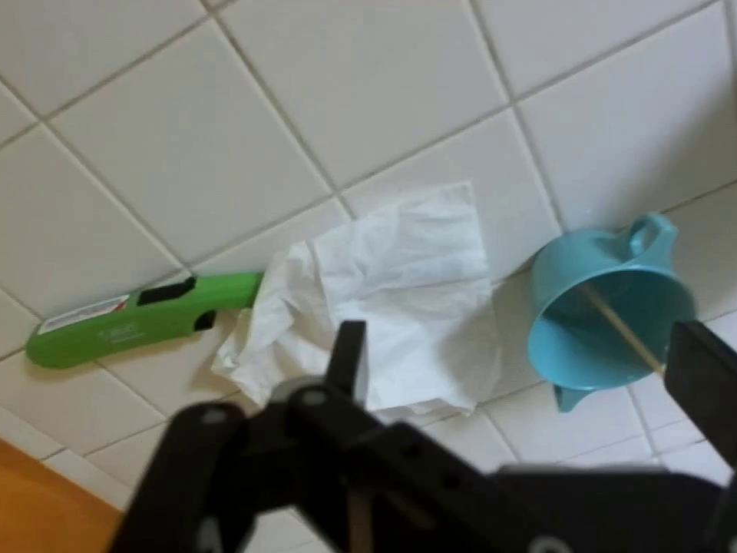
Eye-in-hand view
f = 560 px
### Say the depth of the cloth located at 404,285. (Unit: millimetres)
375 mm

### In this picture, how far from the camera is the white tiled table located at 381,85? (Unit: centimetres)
29.4 cm

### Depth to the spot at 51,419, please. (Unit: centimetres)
46.5 cm

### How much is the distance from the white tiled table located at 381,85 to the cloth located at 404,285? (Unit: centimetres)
13.4 cm

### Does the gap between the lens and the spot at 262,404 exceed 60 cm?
no

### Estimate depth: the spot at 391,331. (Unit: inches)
15.8 in

